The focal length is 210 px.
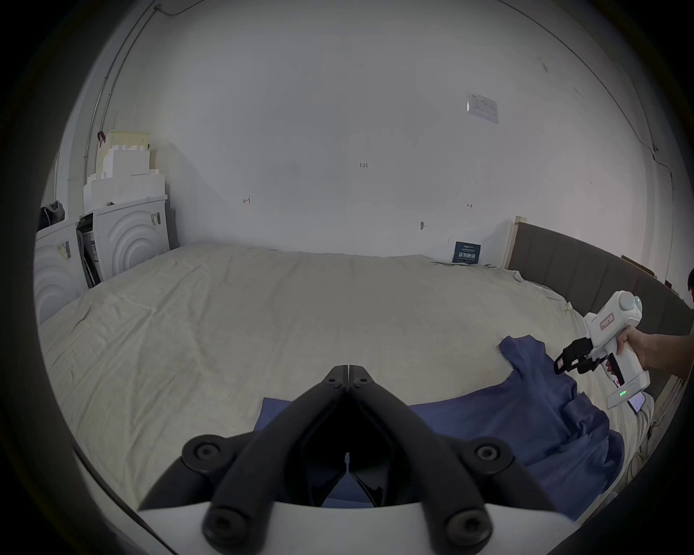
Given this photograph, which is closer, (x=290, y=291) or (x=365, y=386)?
(x=365, y=386)

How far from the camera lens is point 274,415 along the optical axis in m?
0.237

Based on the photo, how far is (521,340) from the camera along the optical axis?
0.383m

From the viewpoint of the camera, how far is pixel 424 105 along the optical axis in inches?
30.68

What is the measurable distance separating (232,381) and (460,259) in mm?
1210

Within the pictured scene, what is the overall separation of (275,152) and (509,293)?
128.9cm

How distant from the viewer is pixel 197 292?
519 mm

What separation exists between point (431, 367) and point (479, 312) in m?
0.301

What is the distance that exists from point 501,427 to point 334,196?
108.0cm

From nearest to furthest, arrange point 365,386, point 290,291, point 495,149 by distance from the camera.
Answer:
point 365,386 < point 290,291 < point 495,149

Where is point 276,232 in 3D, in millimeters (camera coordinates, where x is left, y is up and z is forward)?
(400, 256, 1085)

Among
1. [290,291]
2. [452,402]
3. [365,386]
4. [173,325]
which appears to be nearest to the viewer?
[365,386]

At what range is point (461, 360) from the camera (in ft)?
1.171

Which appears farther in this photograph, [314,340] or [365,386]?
[314,340]

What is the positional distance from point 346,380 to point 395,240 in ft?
3.418

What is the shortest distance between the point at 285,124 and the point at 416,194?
0.793 m

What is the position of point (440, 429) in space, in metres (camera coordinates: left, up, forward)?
(-0.135, -0.220, 0.226)

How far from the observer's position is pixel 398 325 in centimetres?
46.5

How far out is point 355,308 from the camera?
20.80 inches

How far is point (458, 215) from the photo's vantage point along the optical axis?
99.9 centimetres

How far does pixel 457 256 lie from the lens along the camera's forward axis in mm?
1082

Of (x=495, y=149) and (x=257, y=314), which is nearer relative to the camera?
(x=257, y=314)

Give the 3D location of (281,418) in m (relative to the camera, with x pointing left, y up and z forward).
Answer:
(0.024, -0.051, 0.061)
